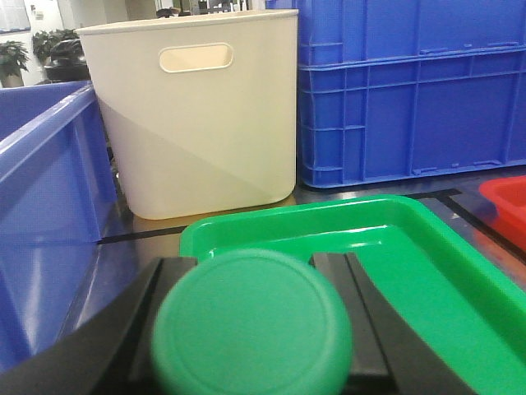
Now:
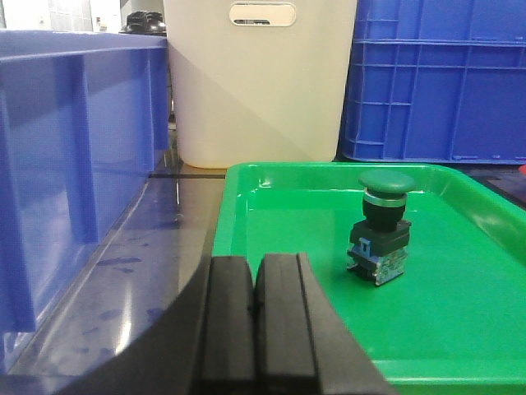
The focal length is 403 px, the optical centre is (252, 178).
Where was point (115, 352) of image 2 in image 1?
out of view
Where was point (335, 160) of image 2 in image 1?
[295, 187]
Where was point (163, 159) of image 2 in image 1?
[113, 212]
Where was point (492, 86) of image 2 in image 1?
[446, 98]
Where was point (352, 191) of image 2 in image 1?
[315, 235]
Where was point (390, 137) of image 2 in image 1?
[348, 160]
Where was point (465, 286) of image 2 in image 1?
hidden
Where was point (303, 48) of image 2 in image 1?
[245, 88]
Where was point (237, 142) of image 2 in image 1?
[190, 190]
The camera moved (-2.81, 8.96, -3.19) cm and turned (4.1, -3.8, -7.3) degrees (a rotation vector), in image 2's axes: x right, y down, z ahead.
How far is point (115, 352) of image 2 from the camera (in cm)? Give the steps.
Same point in image 1: out of view, so can't triangulate
Estimated depth ≈ 22.8 cm
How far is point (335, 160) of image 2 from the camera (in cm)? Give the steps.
Same point in image 1: (295, 187)
Lens distortion: small
Corrected for the turn = (295, 187) rotated by (-4.1, 3.8, 7.3) degrees = (319, 223)
Shift in y = 223 - 160 = 63 px
Pixels from centre = 223 - 178 = 45 px
Depth = (focal length · move down - pixels from centre · move ahead) / shift = (403 · 8.96 - 45 · (-3.19)) / 63 = (3610.88 - (-143.55)) / 63 = 3754.43 / 63 = 59.6 cm
